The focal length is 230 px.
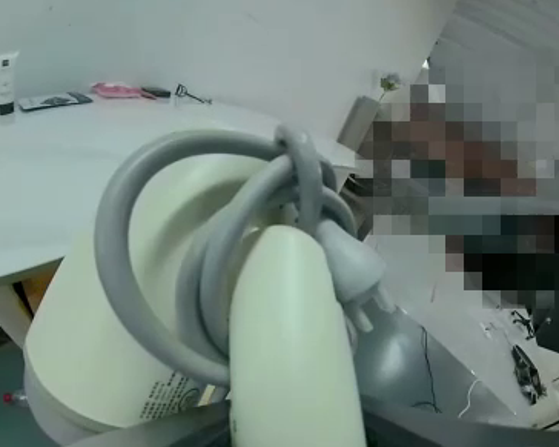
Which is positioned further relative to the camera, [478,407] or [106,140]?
[478,407]

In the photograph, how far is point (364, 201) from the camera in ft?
4.88

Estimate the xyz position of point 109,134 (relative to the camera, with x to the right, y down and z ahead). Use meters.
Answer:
(-0.236, -0.136, 0.293)

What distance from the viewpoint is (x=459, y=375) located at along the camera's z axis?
3.283 ft

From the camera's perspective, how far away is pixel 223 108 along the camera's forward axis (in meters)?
0.71

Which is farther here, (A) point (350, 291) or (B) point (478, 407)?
(B) point (478, 407)

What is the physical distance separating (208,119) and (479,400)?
6.326 feet

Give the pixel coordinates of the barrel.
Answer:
[123,329]

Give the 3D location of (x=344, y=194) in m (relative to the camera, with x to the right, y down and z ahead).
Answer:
(0.430, -0.203, 1.537)

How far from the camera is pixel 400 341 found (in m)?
1.11

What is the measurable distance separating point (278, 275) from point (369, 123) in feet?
5.04

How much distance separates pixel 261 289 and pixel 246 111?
0.86 meters

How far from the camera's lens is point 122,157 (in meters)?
0.24

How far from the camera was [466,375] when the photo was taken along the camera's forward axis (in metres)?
1.01

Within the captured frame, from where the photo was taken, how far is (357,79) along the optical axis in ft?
4.07

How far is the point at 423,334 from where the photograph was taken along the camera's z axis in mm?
1229

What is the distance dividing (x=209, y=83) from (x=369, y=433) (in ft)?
2.90

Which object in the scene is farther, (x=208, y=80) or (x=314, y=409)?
(x=208, y=80)
